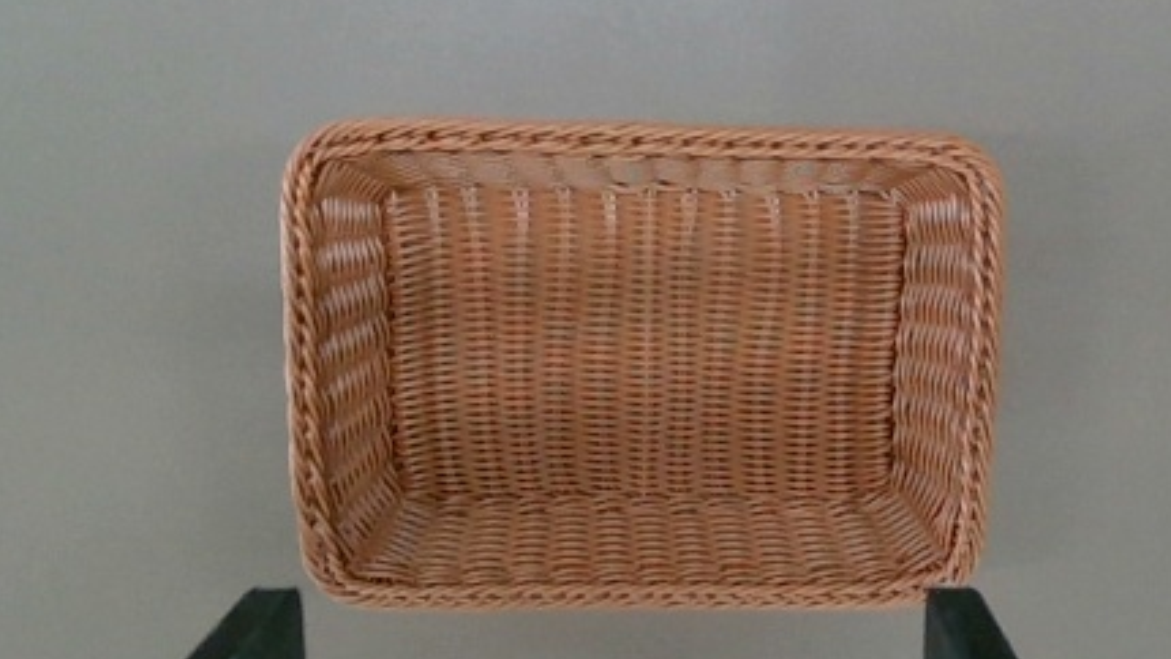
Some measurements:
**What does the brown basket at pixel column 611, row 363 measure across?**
Around 23.3 cm.

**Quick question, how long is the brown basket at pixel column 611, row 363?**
Around 34.0 cm.

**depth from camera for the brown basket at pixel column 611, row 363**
Around 56.6 cm.

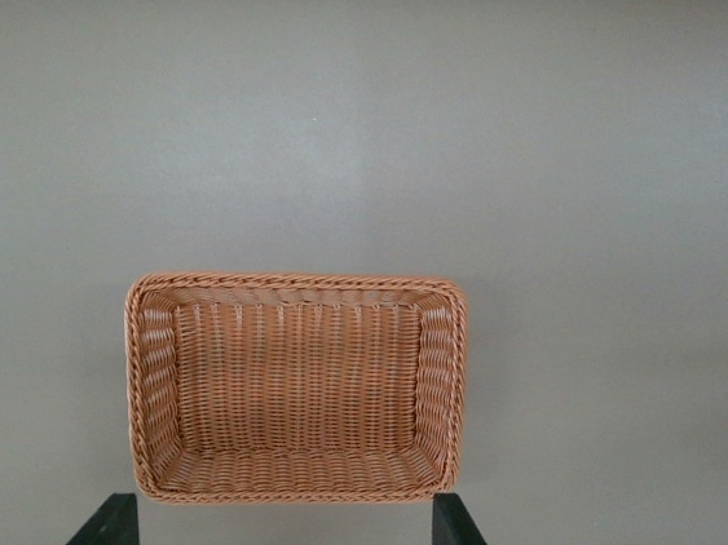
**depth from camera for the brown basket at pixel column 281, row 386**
Around 56.7 cm.

